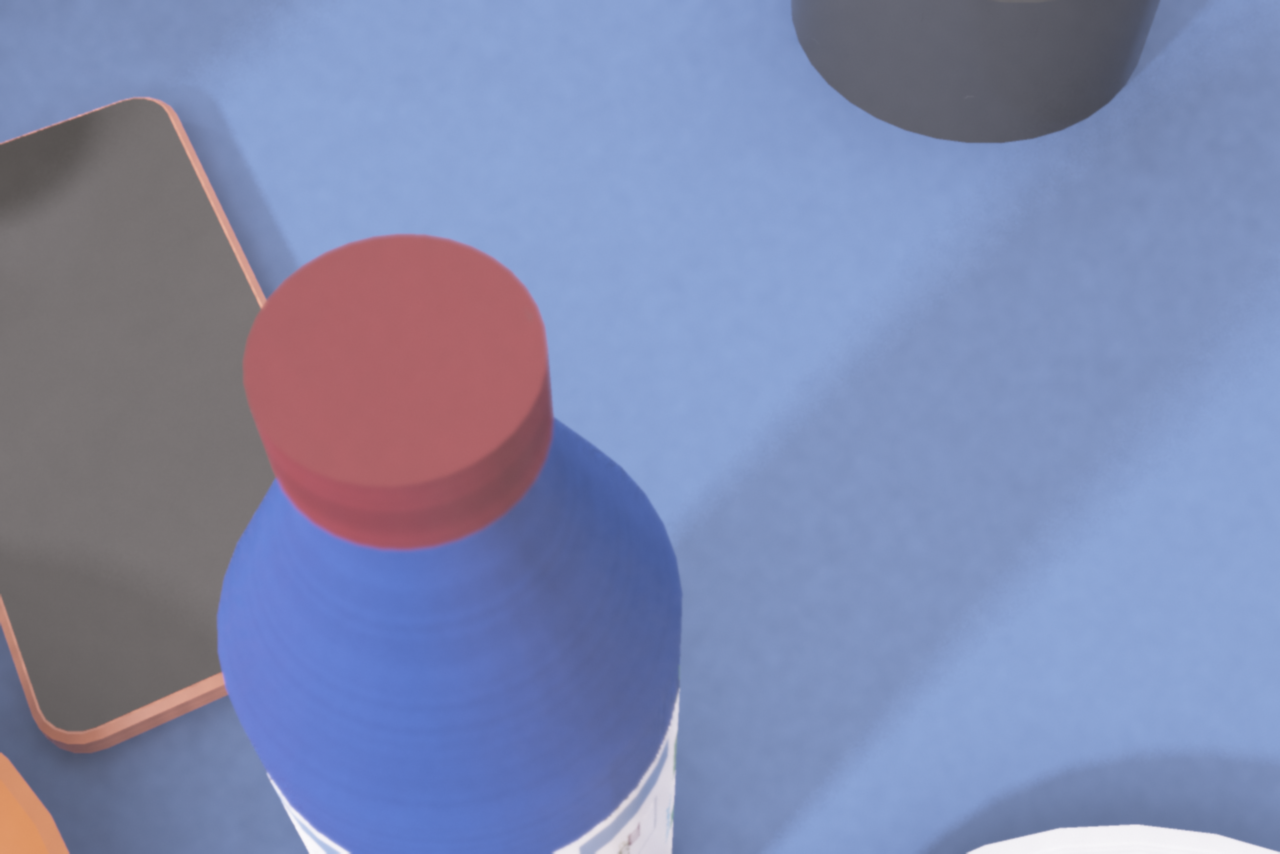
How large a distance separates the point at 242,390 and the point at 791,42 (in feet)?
0.560

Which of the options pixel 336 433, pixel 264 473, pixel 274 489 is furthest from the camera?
pixel 264 473

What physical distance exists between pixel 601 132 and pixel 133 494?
147mm

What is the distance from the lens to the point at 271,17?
449mm

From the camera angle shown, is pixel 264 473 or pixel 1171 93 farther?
pixel 1171 93

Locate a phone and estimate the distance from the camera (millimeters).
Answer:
(120, 421), 374 millimeters

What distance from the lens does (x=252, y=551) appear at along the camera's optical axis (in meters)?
0.201

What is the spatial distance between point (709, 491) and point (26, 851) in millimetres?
156

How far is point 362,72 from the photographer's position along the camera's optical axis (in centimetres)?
43.9

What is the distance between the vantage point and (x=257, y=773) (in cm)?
34.1

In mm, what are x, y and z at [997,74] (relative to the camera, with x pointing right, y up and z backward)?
(85, 84, -405)

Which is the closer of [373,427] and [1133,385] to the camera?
[373,427]

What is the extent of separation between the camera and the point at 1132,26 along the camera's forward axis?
40.9cm

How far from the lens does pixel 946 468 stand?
1.239ft

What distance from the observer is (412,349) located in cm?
16.9

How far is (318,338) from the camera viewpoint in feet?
0.556

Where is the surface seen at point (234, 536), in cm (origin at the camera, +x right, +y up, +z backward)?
(-8.5, -2.3, -36.0)

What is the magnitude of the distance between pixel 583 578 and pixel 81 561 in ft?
0.647
